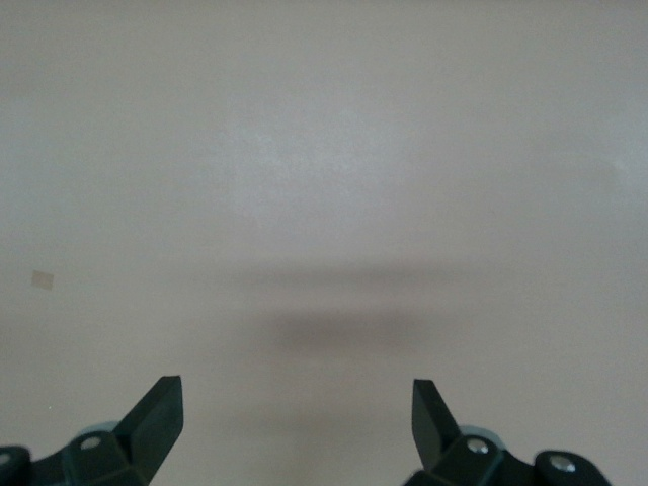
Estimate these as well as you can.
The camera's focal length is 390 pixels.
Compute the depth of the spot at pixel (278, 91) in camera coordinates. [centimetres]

The spot at pixel (278, 91) sits about 54.6 centimetres away.

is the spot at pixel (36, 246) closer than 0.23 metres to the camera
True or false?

false

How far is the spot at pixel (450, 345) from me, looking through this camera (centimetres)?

It's 58.1 centimetres away.

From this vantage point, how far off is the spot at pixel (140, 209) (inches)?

Close to 22.0 inches.

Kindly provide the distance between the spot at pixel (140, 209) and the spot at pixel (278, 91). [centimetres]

It comes to 25.8 centimetres.

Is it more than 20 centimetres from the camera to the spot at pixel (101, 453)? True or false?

false

